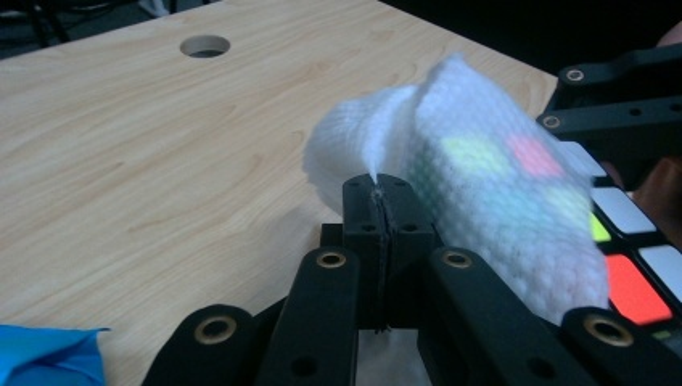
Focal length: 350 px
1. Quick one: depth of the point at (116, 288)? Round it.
Around 19 centimeters.
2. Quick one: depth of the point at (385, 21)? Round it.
Around 43 centimeters.
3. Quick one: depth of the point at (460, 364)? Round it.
Around 6 centimeters.
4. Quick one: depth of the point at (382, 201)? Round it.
Around 9 centimeters.
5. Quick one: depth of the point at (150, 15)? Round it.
Around 156 centimeters.
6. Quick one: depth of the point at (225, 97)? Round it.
Around 30 centimeters.
